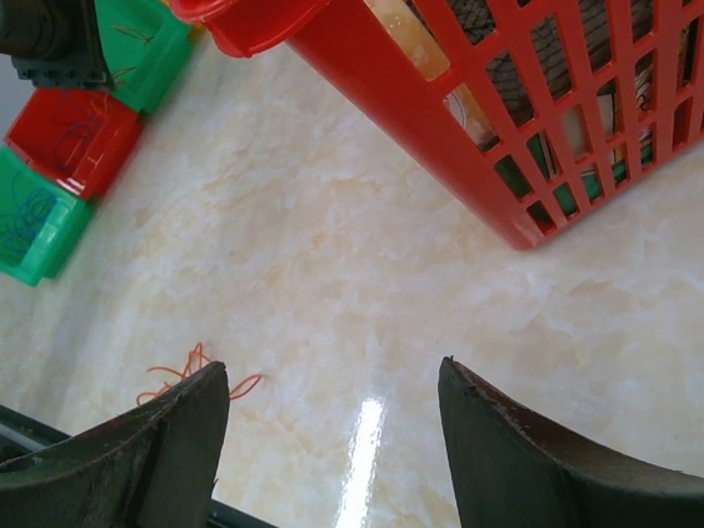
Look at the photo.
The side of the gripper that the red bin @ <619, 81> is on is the right.
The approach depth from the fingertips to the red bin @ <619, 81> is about 3.9 in.
